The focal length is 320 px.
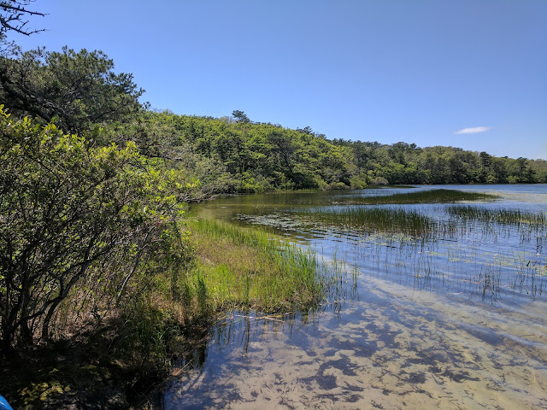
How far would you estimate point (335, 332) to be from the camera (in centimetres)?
597

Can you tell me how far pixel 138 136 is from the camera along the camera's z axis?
6832 millimetres

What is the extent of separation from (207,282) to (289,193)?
5545 centimetres

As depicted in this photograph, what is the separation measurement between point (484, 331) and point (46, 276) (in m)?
7.22

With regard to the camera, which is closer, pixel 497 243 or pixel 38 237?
pixel 38 237

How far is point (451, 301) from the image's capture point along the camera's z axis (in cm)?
773

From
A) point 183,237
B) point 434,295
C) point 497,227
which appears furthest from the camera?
point 497,227

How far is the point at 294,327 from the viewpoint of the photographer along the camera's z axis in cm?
611

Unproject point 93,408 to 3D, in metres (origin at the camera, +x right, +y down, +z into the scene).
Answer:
(-1.77, 2.00, 3.16)

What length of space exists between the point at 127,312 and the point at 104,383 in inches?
56.7

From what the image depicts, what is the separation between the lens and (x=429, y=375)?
4.65 meters

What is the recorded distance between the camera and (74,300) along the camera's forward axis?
4625 mm

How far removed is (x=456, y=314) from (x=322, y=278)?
3.18 meters

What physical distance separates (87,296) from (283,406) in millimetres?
3213

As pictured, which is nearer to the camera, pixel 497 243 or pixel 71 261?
pixel 71 261

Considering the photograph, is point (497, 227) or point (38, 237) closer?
point (38, 237)

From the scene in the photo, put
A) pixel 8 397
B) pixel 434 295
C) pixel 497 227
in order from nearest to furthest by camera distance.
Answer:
pixel 8 397 < pixel 434 295 < pixel 497 227

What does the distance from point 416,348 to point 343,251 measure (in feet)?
24.4

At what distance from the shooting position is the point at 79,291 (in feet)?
15.5

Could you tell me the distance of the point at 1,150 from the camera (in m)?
2.88

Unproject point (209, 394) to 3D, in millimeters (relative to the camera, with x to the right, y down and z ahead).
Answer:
(-804, 2391, 4059)

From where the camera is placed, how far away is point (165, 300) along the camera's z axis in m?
5.75

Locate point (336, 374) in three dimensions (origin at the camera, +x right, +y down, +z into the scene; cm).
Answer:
(90, 244, 463)
